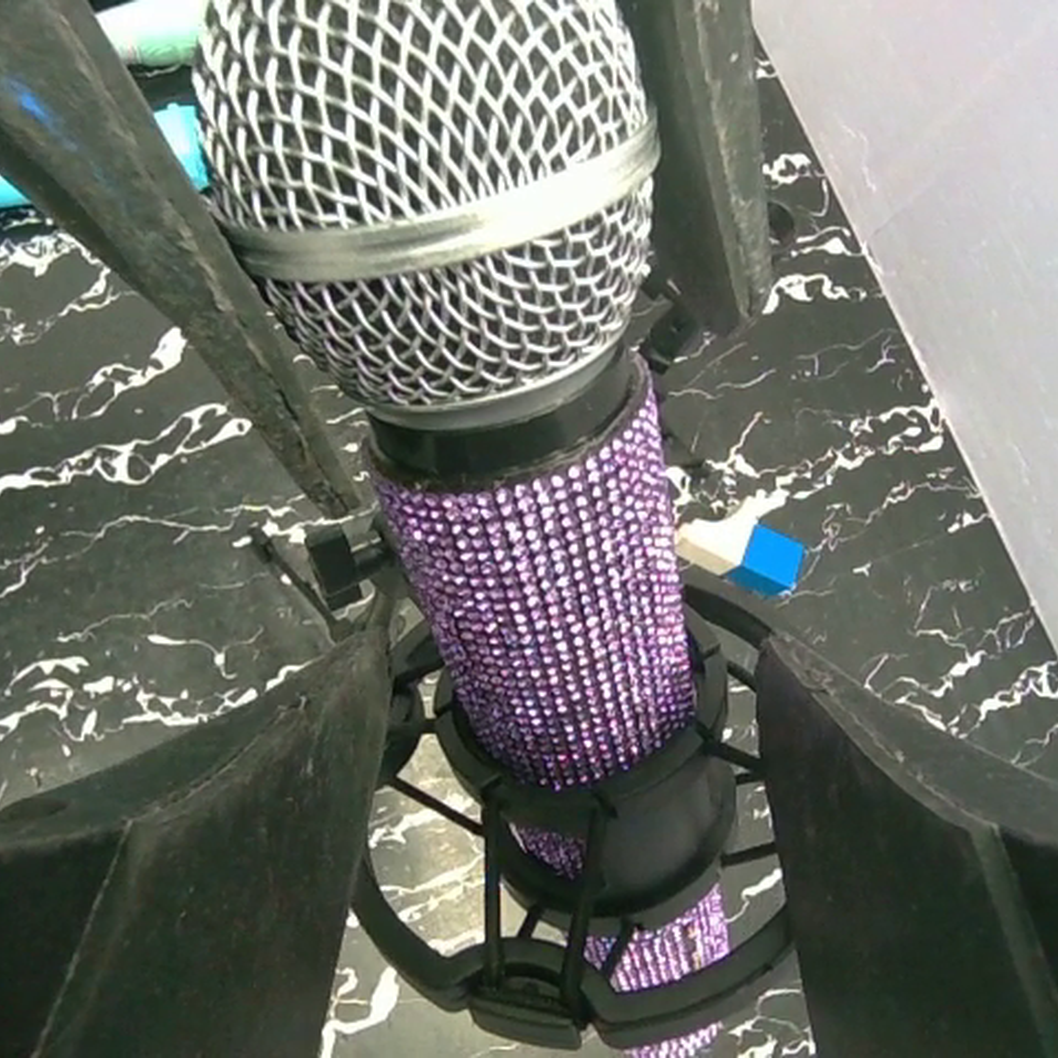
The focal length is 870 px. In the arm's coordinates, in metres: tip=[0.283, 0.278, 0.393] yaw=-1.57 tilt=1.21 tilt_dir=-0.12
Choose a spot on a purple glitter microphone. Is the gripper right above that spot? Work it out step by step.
Purple glitter microphone: at (433, 166)
Spot straight below the gripper: (570, 652)
Error right in the image ≈ -0.036 m
Error up in the image ≈ 0.031 m
Image right, in the arm's axes = (cos(yaw), sin(yaw)) = (cos(-1.57), sin(-1.57)) = (0.001, -1.000)
Image up, in the arm's axes = (-sin(yaw), cos(yaw)) = (1.000, 0.001)
Move = error right × image right + error up × image up = -0.036 × (0.001, -1.000) + 0.031 × (1.000, 0.001) = (0.031, 0.036) m
Goal = tip + move = (0.283, 0.278) + (0.031, 0.036) = (0.314, 0.314) m
Length of the move = √(0.031² + 0.036²) = 0.048 m
Lined up (within 0.02 m)? 0.048 ≥ 0.02, so no
